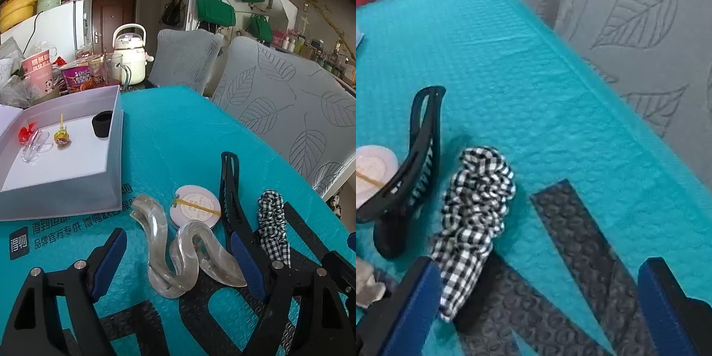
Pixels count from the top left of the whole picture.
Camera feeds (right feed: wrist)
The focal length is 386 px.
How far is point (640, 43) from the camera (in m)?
0.400
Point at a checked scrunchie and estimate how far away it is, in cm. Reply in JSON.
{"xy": [473, 215], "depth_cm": 18.7}
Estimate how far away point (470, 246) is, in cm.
17.6
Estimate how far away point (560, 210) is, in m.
0.207
